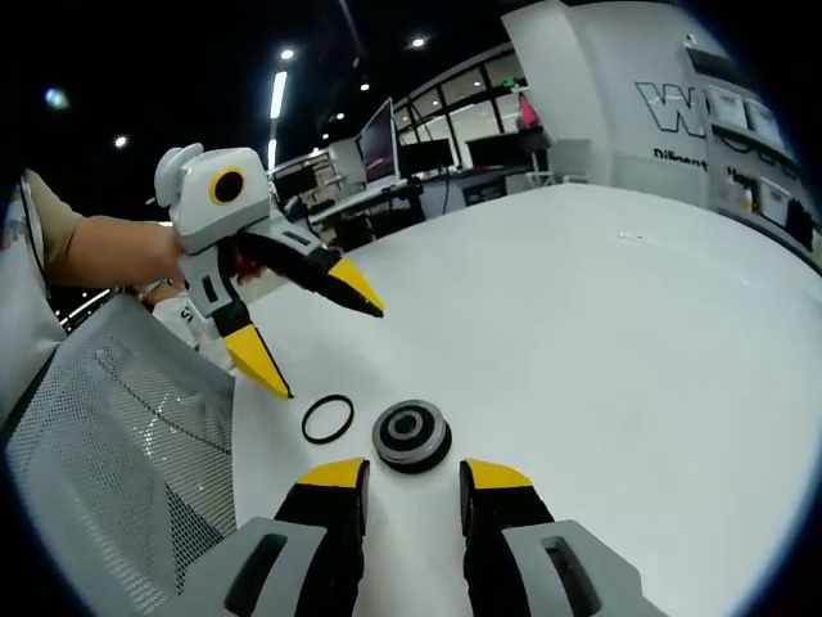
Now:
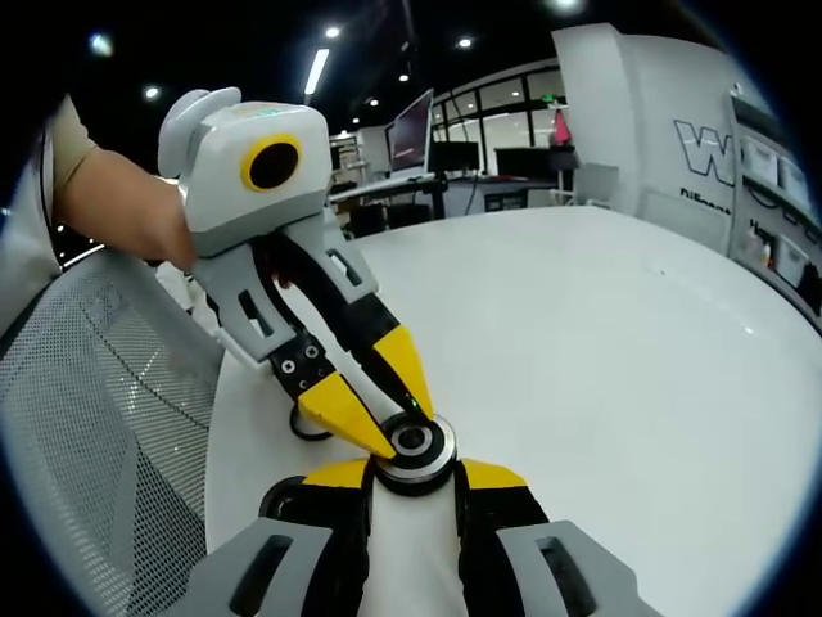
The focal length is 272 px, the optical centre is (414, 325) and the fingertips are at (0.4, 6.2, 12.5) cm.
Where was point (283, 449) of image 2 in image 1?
[300, 456]
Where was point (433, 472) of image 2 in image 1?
[428, 451]
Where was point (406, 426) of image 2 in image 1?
[400, 414]
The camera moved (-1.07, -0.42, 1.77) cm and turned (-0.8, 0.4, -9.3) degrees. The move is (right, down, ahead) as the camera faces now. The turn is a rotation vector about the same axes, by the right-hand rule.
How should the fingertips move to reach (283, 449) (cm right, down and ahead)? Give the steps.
Match in image 1: (300, 456)
Lens distortion: too large to triangulate
Depth ≈ 14.4 cm
Right of the camera ≈ -8.3 cm
Down from the camera ≈ 7.8 cm
Offset = (right, down, depth) − fingertips = (-8.3, 7.8, 14.4) − (0.4, 6.2, 12.5) = (-8.7, 1.6, 1.9) cm
Between the fingers? no
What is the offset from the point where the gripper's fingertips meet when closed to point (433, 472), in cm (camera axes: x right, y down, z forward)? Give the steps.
Match in image 1: (428, 451)
Lens distortion: too large to triangulate
Depth ≈ 11.0 cm
Right of the camera ≈ 0.9 cm
Down from the camera ≈ 6.6 cm
Offset = (right, down, depth) − fingertips = (0.9, 6.6, 11.0) − (0.4, 6.2, 12.5) = (0.5, 0.4, -1.5) cm
Between the fingers? yes
